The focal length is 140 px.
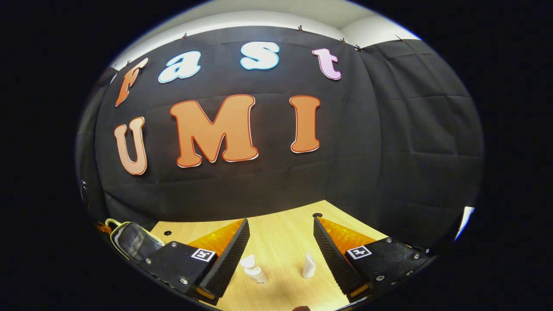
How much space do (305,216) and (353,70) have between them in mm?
1086

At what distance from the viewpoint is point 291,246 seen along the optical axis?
464mm

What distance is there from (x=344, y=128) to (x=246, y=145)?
557 mm

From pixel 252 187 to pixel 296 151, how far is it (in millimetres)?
283

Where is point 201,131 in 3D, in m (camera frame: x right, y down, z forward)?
(-0.303, -0.129, 0.481)

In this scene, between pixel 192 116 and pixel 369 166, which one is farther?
pixel 369 166

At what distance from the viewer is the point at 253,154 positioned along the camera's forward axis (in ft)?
1.91

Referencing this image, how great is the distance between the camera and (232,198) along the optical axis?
621mm

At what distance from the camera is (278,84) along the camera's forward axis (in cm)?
53.5

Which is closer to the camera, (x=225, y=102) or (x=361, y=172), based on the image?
(x=225, y=102)

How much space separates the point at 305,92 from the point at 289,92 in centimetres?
8.6

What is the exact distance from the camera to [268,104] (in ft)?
1.79

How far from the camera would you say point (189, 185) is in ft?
1.73

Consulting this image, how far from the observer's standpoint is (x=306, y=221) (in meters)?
0.63

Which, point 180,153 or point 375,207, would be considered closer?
point 180,153

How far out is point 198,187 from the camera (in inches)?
21.48

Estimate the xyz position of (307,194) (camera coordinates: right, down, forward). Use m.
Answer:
(0.172, 0.227, 0.761)
